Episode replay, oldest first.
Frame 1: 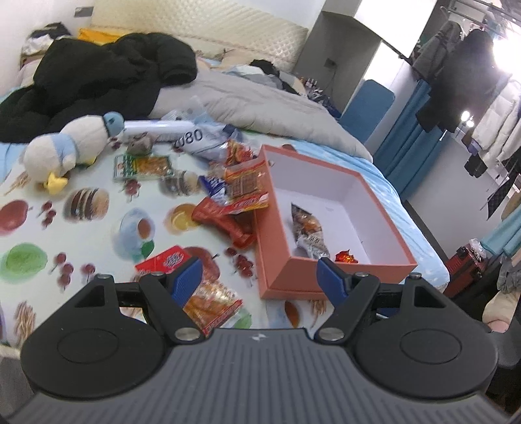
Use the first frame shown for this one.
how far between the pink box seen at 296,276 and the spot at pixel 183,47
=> 35.2 inches
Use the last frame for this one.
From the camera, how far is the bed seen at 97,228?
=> 14.8 inches
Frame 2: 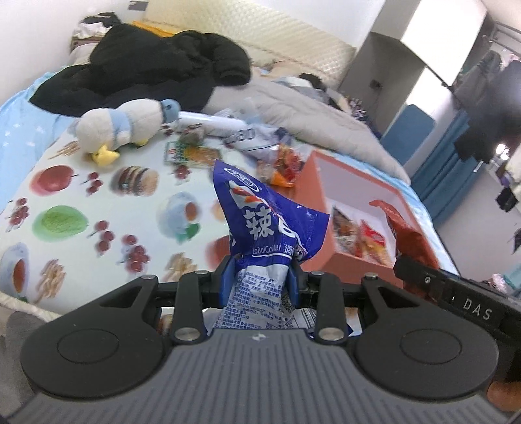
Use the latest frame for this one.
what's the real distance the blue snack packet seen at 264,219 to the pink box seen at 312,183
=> 15.4 inches
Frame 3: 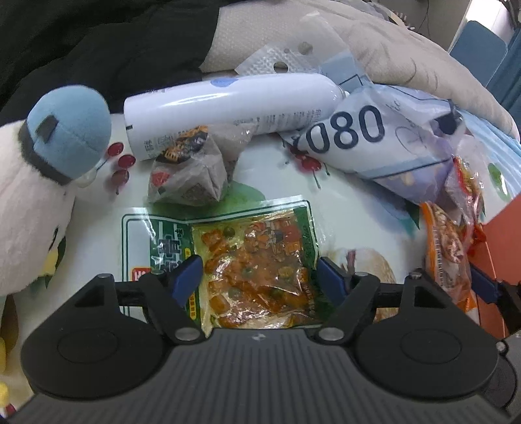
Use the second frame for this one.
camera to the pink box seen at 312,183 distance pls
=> 20.1 inches
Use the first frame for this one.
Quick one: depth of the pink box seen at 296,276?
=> 14.3 inches
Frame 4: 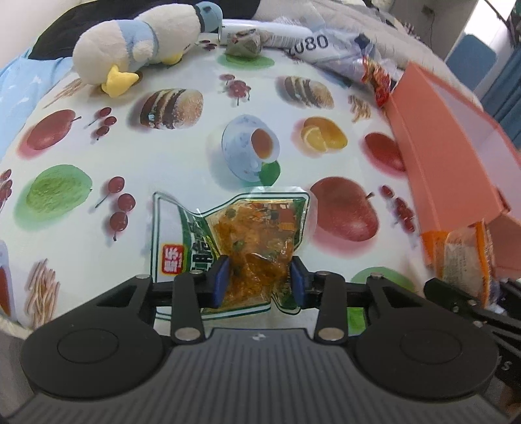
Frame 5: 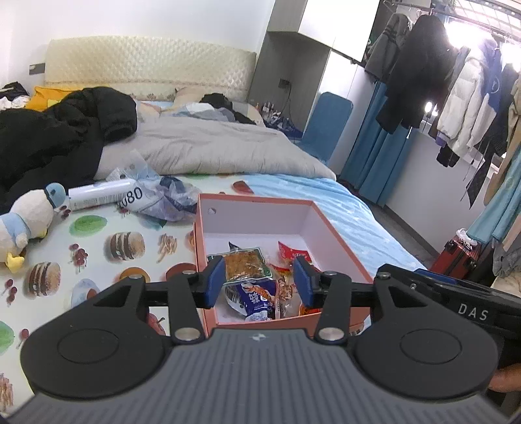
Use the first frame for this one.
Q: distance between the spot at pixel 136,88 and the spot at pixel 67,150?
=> 15.0 inches
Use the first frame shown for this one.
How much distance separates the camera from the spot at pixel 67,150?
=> 14.4 inches
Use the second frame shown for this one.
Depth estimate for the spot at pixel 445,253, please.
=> 29.5 inches
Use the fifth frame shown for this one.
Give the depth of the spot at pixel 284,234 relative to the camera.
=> 27.0 inches
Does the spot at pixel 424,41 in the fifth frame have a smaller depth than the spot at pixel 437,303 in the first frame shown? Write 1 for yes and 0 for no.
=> 0
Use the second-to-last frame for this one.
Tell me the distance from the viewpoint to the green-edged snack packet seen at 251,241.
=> 5.8 inches
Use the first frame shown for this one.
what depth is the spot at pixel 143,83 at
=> 26.3 inches
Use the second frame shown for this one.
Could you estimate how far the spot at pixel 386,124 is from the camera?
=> 74.6 inches
